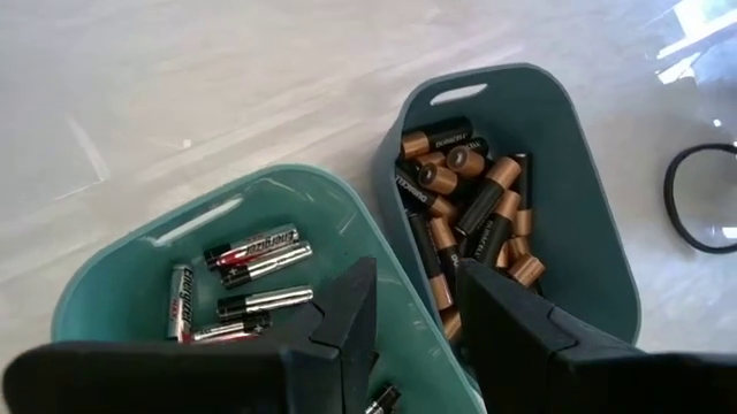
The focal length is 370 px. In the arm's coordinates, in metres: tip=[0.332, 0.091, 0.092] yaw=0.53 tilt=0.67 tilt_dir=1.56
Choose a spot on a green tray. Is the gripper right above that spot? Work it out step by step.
Green tray: pixel (137, 248)
Spot straight below the gripper: (326, 282)
Offset right in the image: about -0.076 m
Offset up in the image: about 0.010 m
Image right, in the arm's axes = (cos(yaw), sin(yaw)) = (cos(0.53), sin(0.53)) = (0.863, 0.506)
Image up, in the arm's axes = (-sin(yaw), cos(yaw)) = (-0.506, 0.863)
Move = offset right * image right + offset up * image up = -0.076 * (0.863, 0.506) + 0.010 * (-0.506, 0.863) = (-0.071, -0.030) m
New position = tip + move = (0.332, 0.091) + (-0.071, -0.030) = (0.261, 0.061) m
Distance to move = sqrt((-0.071)^2 + (-0.030)^2) = 0.077 m
Lined up (within 0.02 m)? 0.077 >= 0.02, so no
